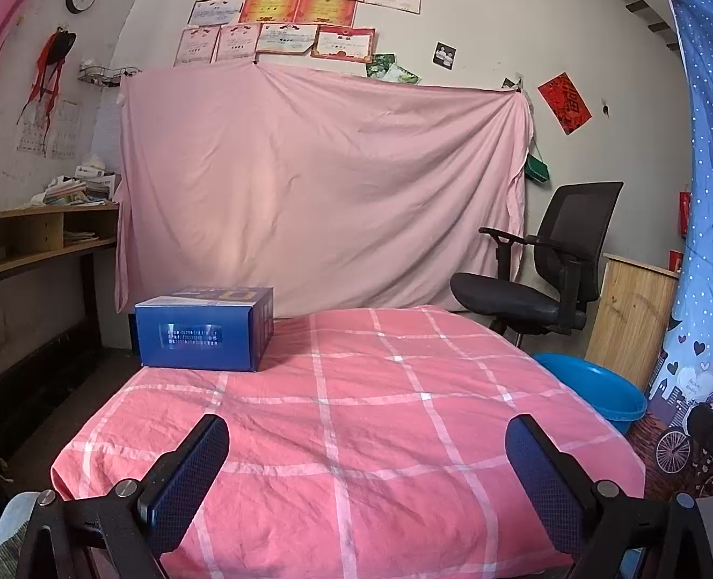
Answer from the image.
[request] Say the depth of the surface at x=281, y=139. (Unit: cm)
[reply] 128 centimeters
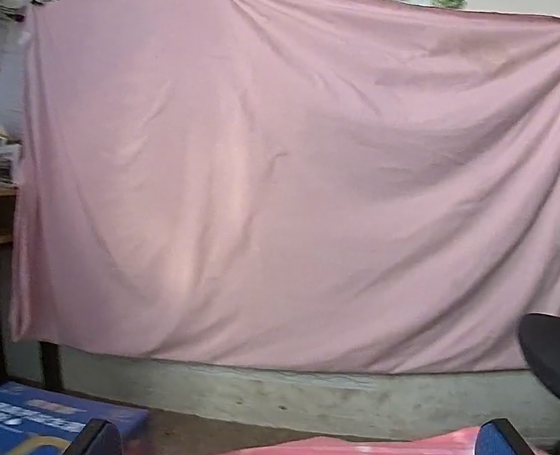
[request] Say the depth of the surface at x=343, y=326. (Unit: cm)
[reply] 115 centimeters
